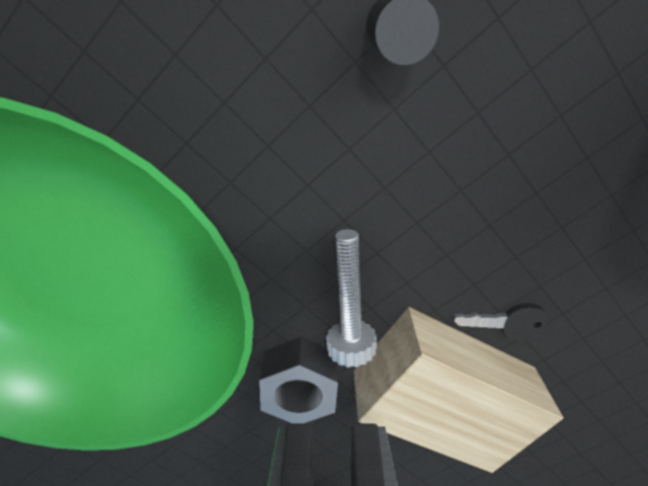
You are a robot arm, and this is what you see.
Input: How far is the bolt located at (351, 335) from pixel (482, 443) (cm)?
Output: 9.0
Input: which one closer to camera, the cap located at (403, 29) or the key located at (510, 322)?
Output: cap
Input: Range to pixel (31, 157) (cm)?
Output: 16.4
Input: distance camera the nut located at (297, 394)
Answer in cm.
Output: 23.3
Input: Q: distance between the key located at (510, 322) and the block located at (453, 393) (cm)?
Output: 4.8
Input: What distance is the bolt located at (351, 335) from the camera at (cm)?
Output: 20.2
